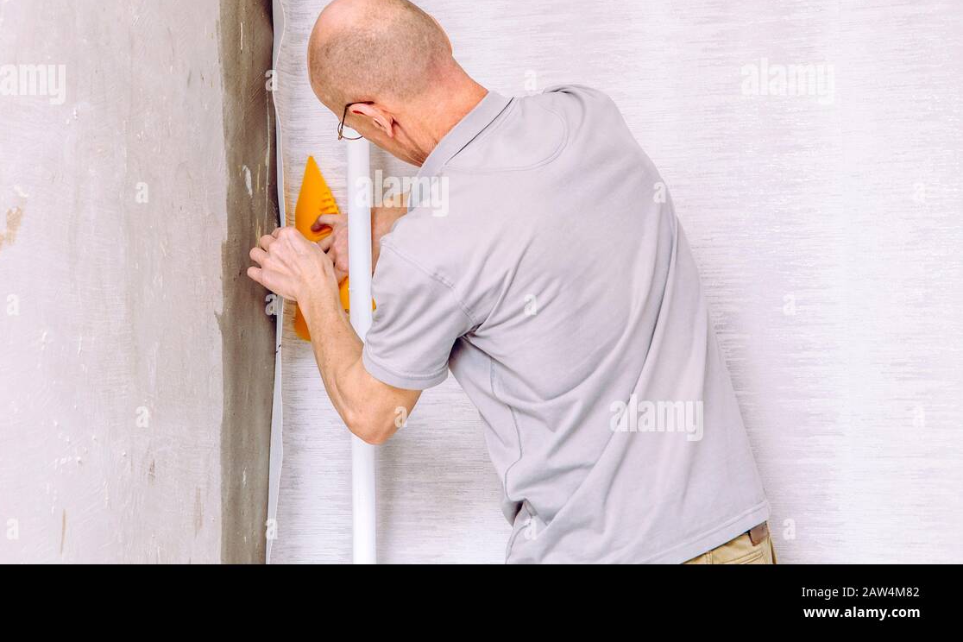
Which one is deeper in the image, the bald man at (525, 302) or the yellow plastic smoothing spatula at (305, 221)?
I'd go with the yellow plastic smoothing spatula.
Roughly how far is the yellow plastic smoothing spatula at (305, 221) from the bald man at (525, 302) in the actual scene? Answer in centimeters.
Approximately 59.6 centimeters.
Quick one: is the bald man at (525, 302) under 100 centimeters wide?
Yes
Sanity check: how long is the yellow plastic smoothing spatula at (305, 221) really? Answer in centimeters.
around 29.4 centimeters
